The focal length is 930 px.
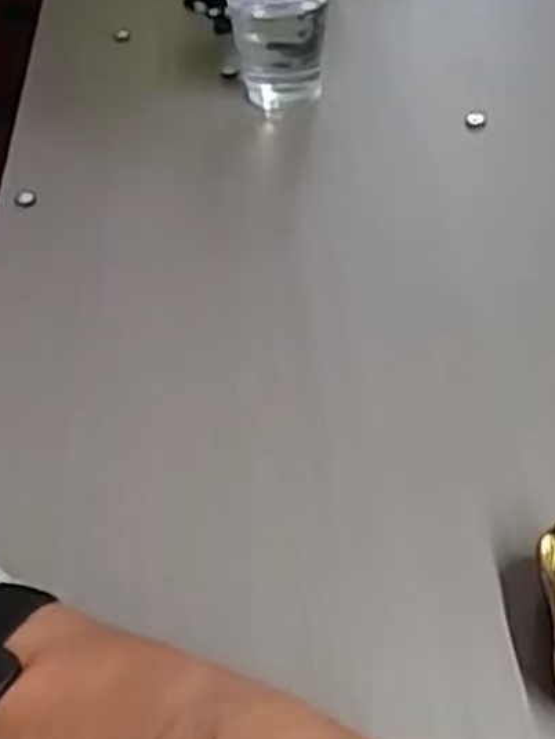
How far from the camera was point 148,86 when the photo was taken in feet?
1.903

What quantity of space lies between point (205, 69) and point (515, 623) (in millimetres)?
396

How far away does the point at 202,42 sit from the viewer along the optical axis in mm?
601

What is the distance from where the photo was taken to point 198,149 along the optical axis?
1.733ft

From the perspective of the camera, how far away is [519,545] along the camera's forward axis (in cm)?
34.4

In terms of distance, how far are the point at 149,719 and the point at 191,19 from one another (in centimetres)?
49.1

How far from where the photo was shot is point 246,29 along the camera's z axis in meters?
0.530

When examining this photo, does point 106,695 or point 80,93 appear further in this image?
point 80,93

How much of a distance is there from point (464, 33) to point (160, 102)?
19.2 cm

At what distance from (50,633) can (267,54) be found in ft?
1.259

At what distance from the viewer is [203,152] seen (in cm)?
52.6

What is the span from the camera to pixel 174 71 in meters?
0.580

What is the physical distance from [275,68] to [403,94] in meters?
0.093

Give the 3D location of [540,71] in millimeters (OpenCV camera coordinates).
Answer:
(165, -188, 579)

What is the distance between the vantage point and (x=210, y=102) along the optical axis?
55.3 cm

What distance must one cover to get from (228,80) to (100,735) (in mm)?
420

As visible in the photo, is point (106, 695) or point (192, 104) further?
point (192, 104)

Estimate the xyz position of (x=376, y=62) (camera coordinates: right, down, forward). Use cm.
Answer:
(6.2, -19.4, 58.0)

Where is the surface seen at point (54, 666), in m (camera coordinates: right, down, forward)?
(-0.062, 0.082, 0.257)

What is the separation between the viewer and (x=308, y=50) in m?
0.538
